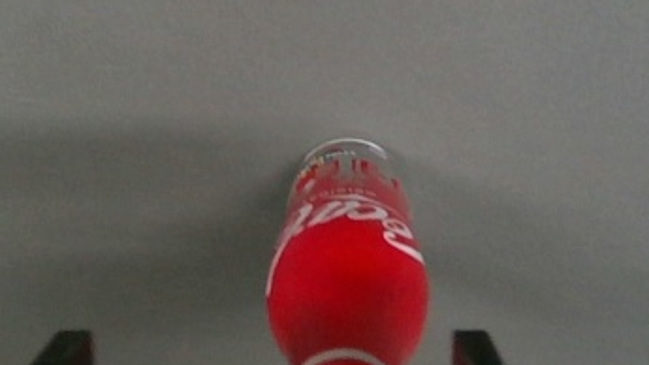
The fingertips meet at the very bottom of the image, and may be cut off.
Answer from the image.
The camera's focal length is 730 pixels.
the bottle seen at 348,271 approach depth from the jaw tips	5 centimeters
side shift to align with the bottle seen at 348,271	right by 2 centimeters
